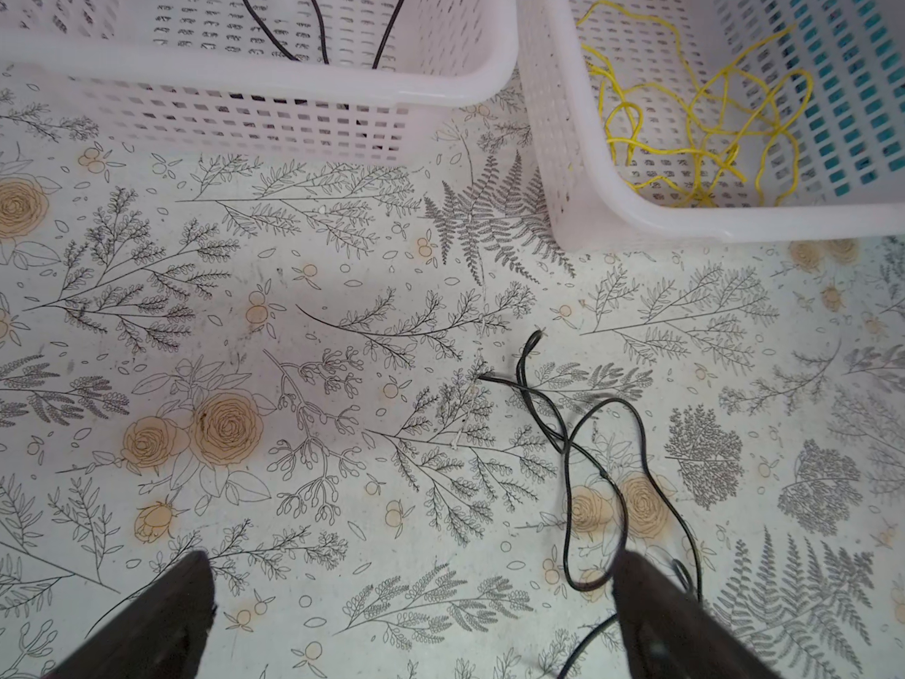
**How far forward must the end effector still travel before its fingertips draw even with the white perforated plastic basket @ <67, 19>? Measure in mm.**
226 mm

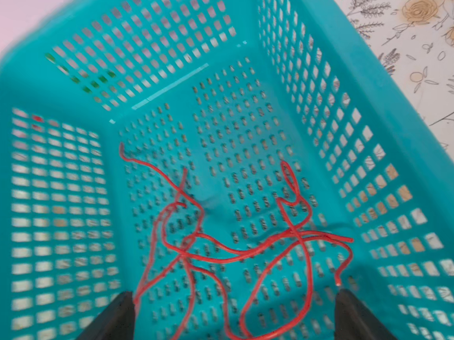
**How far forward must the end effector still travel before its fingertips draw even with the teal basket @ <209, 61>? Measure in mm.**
232 mm

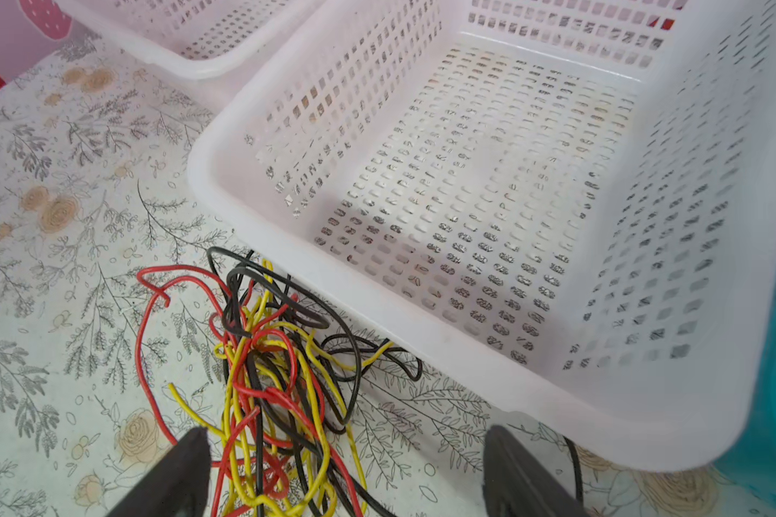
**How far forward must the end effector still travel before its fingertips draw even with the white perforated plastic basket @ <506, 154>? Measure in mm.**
238 mm

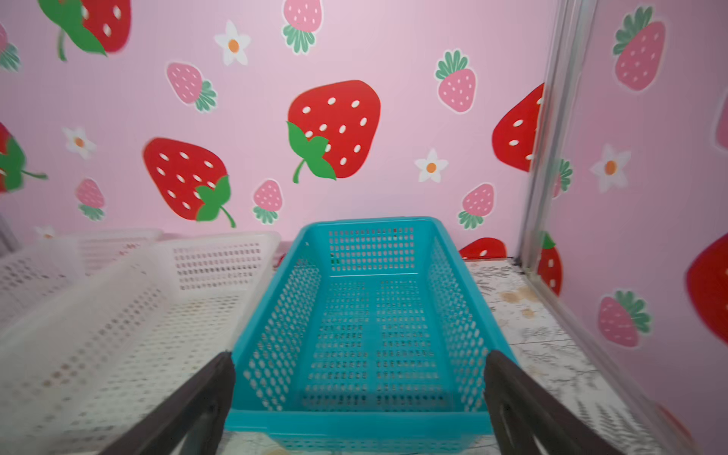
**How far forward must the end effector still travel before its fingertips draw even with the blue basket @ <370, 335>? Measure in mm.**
206 mm

